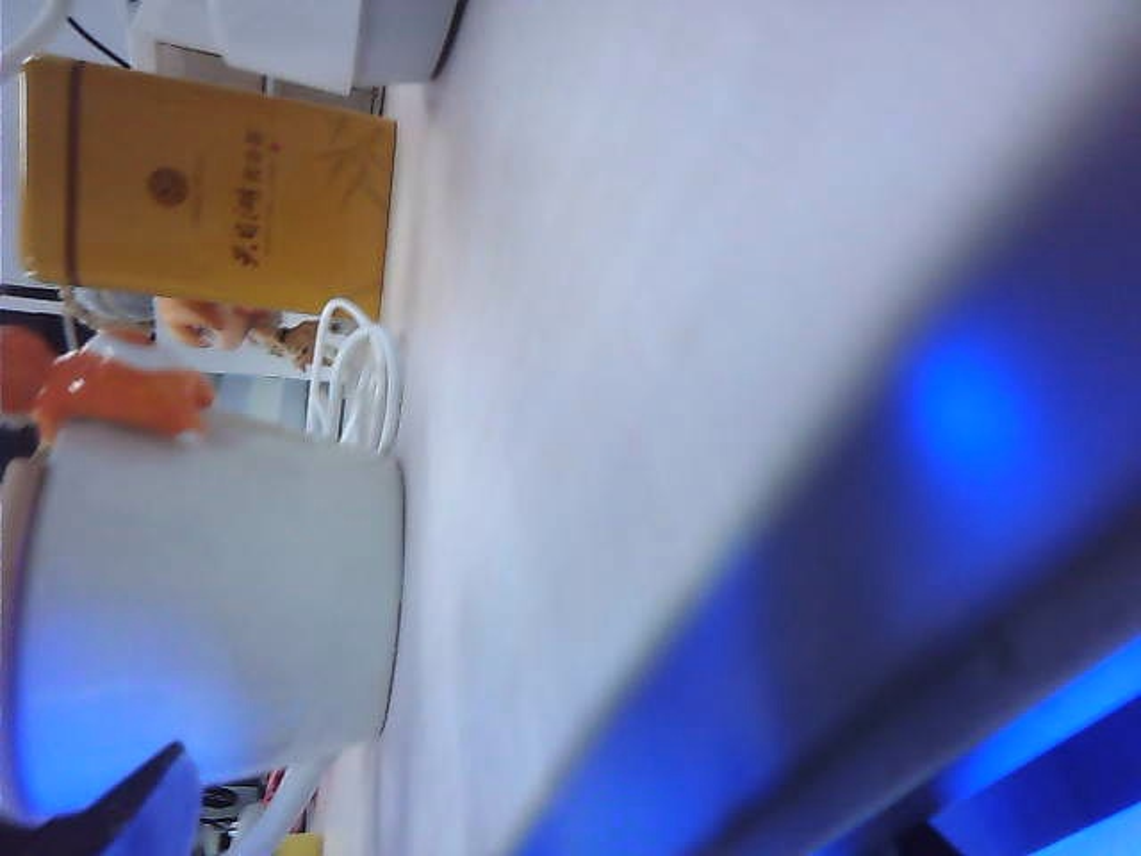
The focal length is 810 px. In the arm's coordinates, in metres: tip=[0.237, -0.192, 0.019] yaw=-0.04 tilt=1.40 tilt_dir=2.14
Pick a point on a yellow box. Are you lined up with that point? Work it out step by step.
Yellow box: at (172, 188)
Where the gripper would land if lowered vertically: (505, 741)
Offset right in the image ≈ -0.186 m
Offset up in the image ≈ 0.196 m
Image right, in the arm's axes = (cos(yaw), sin(yaw)) = (cos(-0.04), sin(-0.04)) = (0.999, -0.040)
Image up, in the arm's axes = (-sin(yaw), cos(yaw)) = (0.040, 0.999)
Move = offset right × image right + offset up × image up = -0.186 × (0.999, -0.040) + 0.196 × (0.040, 0.999) = (-0.178, 0.203) m
Goal = tip + move = (0.237, -0.192) + (-0.178, 0.203) = (0.059, 0.011) m
Length of the move = √((-0.178)² + 0.203²) = 0.270 m
Lined up (within 0.02 m)? 0.270 ≥ 0.02, so no
